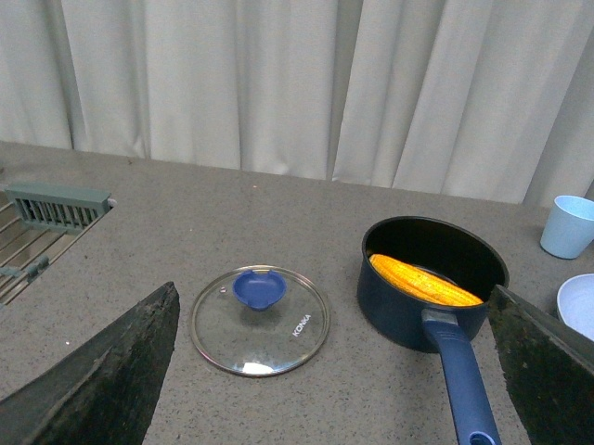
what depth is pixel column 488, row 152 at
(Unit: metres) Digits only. 0.689
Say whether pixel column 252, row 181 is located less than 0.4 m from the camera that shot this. No
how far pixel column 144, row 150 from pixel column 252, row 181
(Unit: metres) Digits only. 0.268
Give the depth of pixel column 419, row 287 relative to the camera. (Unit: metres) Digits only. 0.418
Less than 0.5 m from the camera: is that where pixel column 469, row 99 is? No
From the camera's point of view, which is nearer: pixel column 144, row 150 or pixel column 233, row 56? pixel column 233, row 56
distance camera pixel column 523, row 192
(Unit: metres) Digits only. 0.733
